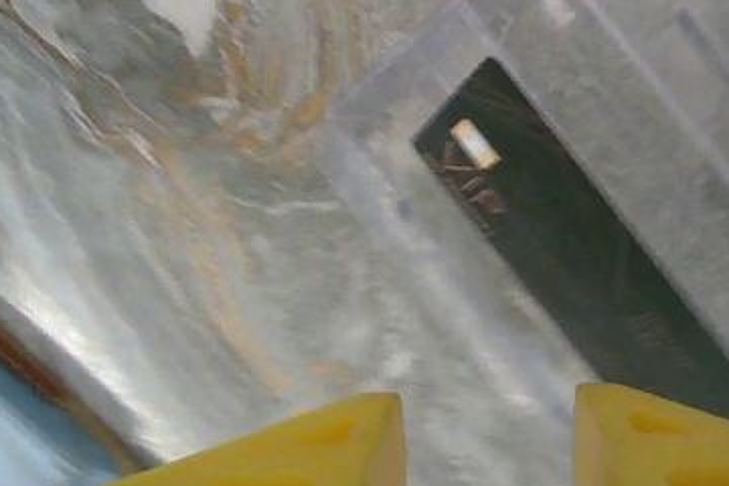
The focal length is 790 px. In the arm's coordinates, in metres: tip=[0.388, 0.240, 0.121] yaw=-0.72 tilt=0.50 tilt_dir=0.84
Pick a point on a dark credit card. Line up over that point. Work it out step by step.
Dark credit card: pixel (489, 144)
Spot straight below the gripper: (485, 296)
Offset right in the picture ≈ 0.001 m
Offset up in the picture ≈ 0.035 m
Picture right, in the arm's axes = (cos(yaw), sin(yaw)) = (cos(-0.72), sin(-0.72)) = (0.752, -0.659)
Picture up, in the arm's axes = (-sin(yaw), cos(yaw)) = (0.659, 0.752)
Move = offset right × picture right + offset up × picture up = 0.001 × (0.752, -0.659) + 0.035 × (0.659, 0.752) = (0.024, 0.026) m
Goal = tip + move = (0.388, 0.240) + (0.024, 0.026) = (0.412, 0.266) m
Distance to move = √(0.024² + 0.026²) = 0.035 m
Lined up already (within 0.02 m)? 0.035 ≥ 0.02, so no
